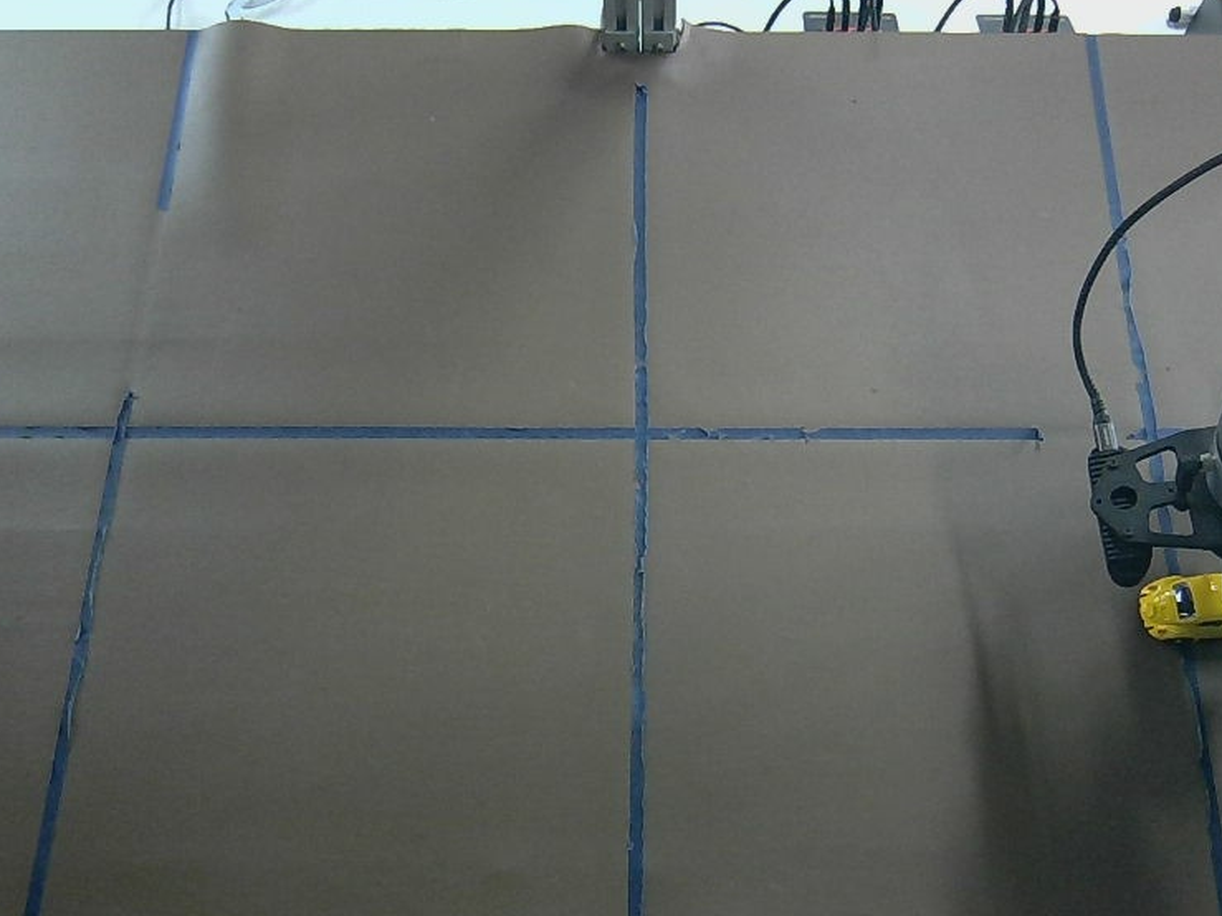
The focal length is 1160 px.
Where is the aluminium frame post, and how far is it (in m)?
(639, 14), 0.993 m
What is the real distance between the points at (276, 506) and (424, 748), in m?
0.221
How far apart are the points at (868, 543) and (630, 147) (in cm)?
40.8
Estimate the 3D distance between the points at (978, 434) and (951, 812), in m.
0.295
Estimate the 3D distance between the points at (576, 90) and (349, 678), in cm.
55.7
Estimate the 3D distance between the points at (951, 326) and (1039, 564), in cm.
21.2
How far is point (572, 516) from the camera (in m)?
0.875
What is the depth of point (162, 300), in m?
0.935
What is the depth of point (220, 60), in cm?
101.6
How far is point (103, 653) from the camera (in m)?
0.828
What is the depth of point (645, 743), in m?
0.813
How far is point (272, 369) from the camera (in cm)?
91.9
